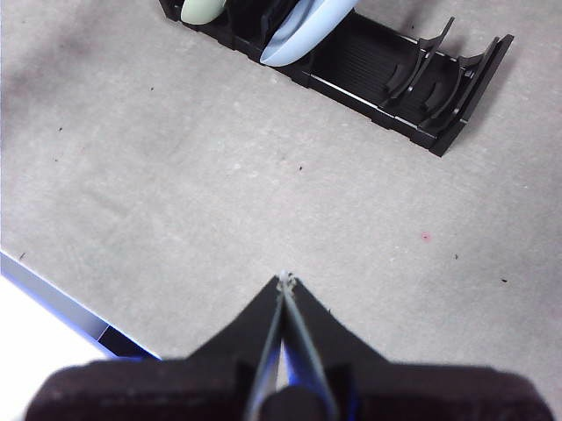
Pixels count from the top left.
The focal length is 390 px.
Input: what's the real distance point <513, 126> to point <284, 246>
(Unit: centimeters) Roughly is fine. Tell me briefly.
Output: Close to 30 centimetres.
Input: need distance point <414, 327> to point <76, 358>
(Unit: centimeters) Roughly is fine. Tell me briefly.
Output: I'd say 35 centimetres.
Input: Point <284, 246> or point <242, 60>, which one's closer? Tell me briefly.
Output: Point <284, 246> sits closer.
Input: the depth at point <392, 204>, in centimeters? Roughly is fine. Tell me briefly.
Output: Looks like 45 centimetres.
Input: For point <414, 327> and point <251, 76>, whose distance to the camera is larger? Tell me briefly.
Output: Point <251, 76> is further.
